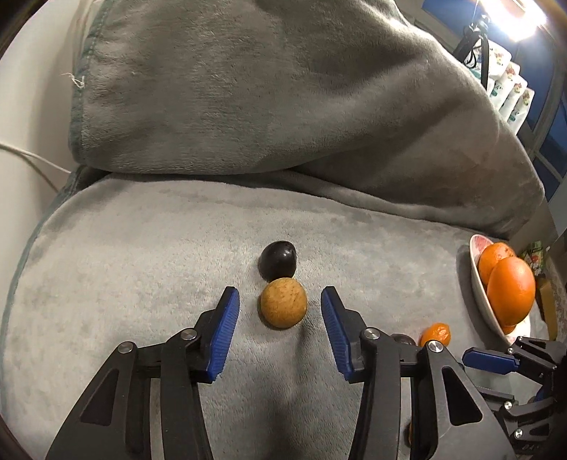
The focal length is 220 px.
(1) Say how far the surface at (x=431, y=330) is from the surface at (x=315, y=375). A rough figure will do.
Solution: Approximately 10 centimetres.
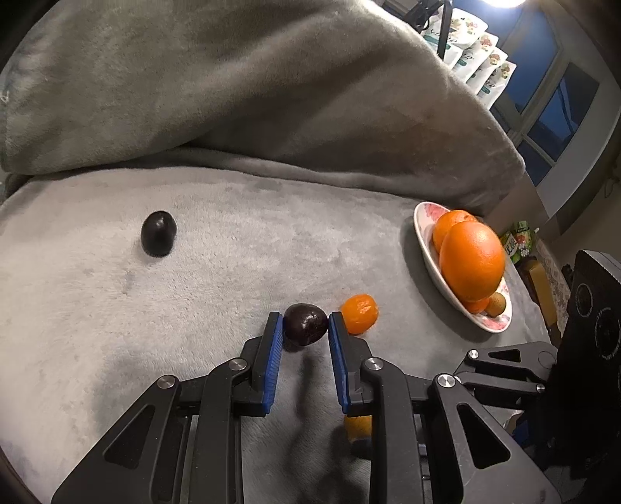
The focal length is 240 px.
(2) Say how far the surface at (x=341, y=268) is from the surface at (x=386, y=331). A rough figure will do.
Solution: Approximately 6 centimetres.
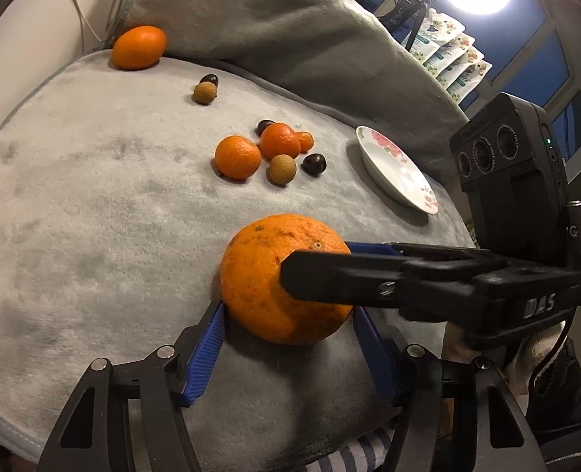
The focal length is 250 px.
(3) Say how far the surface at (x=212, y=352) is from the surface at (x=360, y=189). A rough figure will do.
Solution: Approximately 25 centimetres.
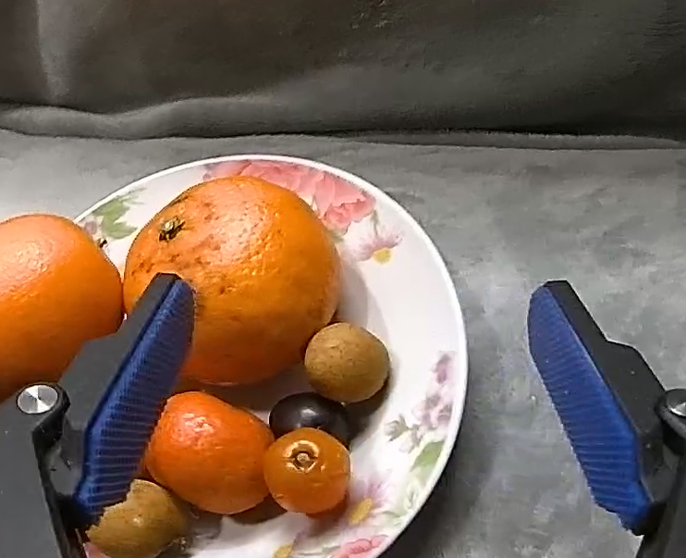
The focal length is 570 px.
(4) Say how far the surface at (x=193, y=42) is from the surface at (x=526, y=133). A rough figure will do.
Solution: Approximately 17 centimetres.
